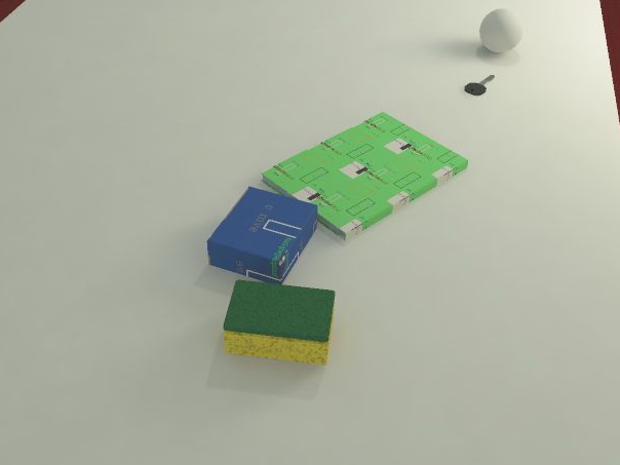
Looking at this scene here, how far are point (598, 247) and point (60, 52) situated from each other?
0.705 meters

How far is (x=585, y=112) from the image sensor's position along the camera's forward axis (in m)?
0.965

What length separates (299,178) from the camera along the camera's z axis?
828 mm

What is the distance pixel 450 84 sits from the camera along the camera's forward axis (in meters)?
1.005

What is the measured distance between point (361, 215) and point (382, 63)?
1.085ft

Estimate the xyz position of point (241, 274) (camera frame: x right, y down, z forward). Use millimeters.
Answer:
(-62, 39, 729)

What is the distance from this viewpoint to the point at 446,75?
40.25 inches

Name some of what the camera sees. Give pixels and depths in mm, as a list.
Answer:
- box [263, 235]: 726 mm
- ball [501, 30]: 1034 mm
- key [478, 87]: 995 mm
- sponge [279, 321]: 640 mm

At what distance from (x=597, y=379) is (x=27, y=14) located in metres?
0.891

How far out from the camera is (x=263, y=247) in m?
0.713

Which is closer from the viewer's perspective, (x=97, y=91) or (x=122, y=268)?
(x=122, y=268)

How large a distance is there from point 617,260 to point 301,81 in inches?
17.41

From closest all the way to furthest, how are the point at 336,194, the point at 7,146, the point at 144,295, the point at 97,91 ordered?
the point at 144,295
the point at 336,194
the point at 7,146
the point at 97,91

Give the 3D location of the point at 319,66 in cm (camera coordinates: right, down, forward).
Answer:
(1.3, -21.5, 103.0)

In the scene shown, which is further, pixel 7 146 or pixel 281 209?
pixel 7 146

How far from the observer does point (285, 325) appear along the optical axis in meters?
0.637

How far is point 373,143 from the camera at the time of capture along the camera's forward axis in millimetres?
882

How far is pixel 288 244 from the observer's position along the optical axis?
717 mm
